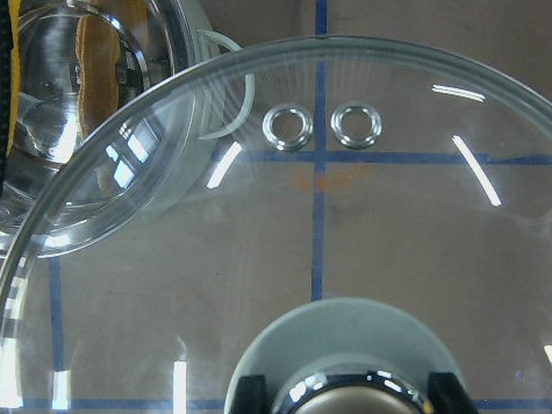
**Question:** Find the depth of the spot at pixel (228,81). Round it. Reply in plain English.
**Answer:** About 0.22 m from the camera.

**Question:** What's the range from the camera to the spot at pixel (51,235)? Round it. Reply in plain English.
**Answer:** The depth is 0.22 m.

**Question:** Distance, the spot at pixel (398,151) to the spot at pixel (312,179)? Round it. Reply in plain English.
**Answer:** 0.08 m

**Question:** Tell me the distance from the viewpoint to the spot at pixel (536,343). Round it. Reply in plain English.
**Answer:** 0.49 m or so.

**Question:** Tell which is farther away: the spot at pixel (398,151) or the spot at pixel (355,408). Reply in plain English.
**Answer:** The spot at pixel (398,151) is further.

